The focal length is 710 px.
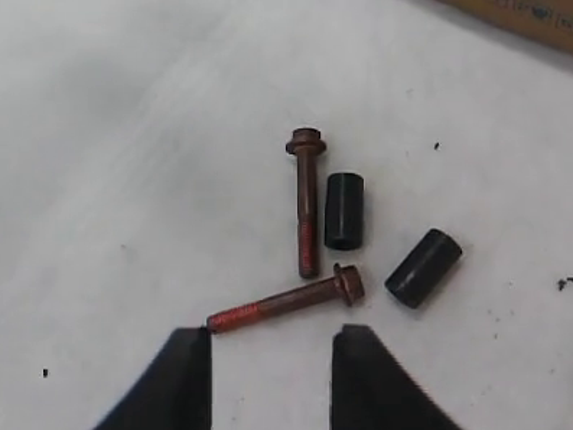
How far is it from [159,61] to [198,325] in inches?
5.99

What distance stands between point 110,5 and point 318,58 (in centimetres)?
13.4

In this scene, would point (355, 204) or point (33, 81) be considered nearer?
point (355, 204)

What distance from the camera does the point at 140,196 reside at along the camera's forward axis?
0.358 metres

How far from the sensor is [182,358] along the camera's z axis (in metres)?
0.102

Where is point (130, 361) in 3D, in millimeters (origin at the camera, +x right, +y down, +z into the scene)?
(-72, 68, 328)

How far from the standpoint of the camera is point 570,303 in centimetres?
30.1

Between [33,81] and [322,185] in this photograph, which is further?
[33,81]

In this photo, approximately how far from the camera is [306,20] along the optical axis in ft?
1.239

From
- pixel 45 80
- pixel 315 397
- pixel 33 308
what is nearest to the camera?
pixel 315 397

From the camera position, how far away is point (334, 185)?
0.324 m

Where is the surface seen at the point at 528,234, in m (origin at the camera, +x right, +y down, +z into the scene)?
(0.107, 0.008, 0.315)

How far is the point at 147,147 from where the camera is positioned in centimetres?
36.8

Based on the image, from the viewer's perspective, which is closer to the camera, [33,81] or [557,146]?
[557,146]

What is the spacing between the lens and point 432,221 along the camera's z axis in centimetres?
32.5

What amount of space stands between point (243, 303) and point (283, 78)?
0.121 m

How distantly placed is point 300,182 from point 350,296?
0.200 ft

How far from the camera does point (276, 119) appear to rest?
360 mm

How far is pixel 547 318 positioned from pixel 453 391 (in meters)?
0.050

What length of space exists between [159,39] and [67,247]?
0.127m

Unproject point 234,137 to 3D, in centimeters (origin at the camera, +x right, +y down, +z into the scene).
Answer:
(-2.7, -4.0, 36.0)

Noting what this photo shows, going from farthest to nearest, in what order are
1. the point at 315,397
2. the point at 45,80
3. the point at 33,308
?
the point at 45,80 > the point at 33,308 > the point at 315,397

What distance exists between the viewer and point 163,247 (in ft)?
1.134
